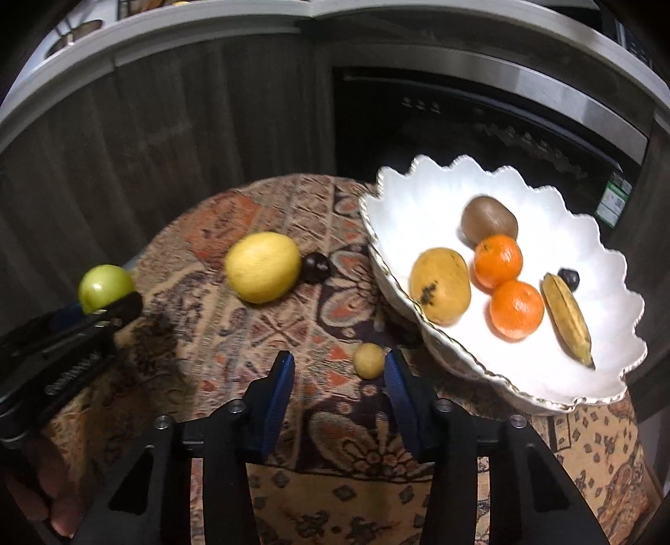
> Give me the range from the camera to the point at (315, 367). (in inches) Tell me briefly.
I'd estimate 6.7 inches.
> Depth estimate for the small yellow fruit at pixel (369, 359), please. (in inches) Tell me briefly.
6.2 inches, roughly.
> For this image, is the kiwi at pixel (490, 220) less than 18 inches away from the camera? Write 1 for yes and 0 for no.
1
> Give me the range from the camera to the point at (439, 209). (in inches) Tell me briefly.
Approximately 10.0 inches.
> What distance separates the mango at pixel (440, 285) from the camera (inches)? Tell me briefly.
It's 6.2 inches away.
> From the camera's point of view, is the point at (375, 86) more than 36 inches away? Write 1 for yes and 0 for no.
0
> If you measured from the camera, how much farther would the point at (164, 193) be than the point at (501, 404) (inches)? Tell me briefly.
My estimate is 7.5 inches.
